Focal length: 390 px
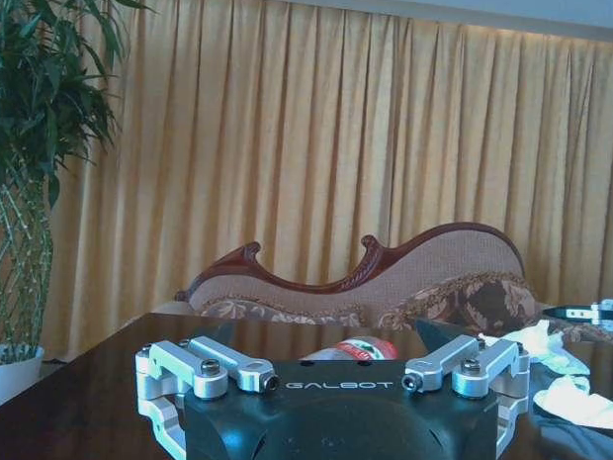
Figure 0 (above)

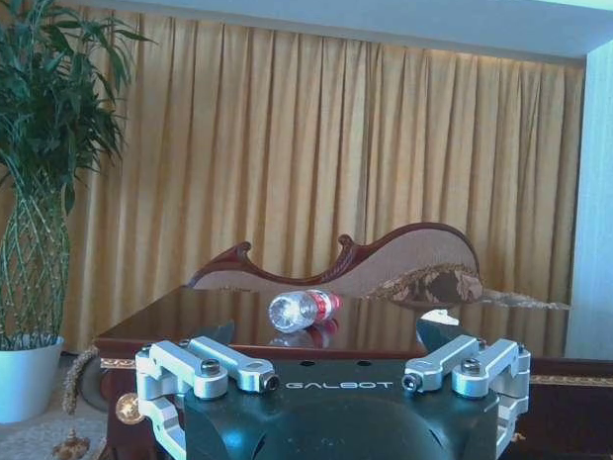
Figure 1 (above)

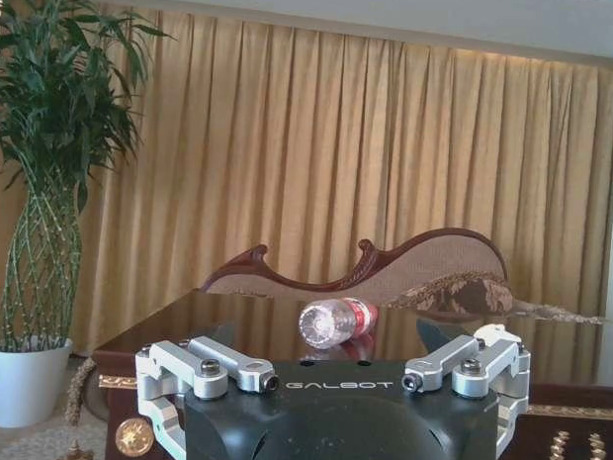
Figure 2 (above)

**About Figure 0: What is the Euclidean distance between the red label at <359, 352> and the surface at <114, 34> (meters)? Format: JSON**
{"result_m": 2.13}

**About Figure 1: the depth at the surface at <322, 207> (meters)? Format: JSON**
{"result_m": 2.73}

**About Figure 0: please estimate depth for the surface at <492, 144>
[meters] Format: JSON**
{"result_m": 2.55}

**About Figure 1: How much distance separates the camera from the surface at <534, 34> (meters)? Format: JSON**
{"result_m": 2.41}

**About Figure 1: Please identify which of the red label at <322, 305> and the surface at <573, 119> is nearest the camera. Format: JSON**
{"result": "red label at <322, 305>"}

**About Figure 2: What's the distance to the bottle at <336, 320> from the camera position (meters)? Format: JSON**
{"result_m": 0.51}

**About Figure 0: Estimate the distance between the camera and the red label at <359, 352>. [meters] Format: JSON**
{"result_m": 0.37}

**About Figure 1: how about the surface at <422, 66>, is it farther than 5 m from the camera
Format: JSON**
{"result": false}

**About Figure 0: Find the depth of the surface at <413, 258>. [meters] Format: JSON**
{"result_m": 1.91}

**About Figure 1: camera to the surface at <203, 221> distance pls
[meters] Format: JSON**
{"result_m": 2.69}

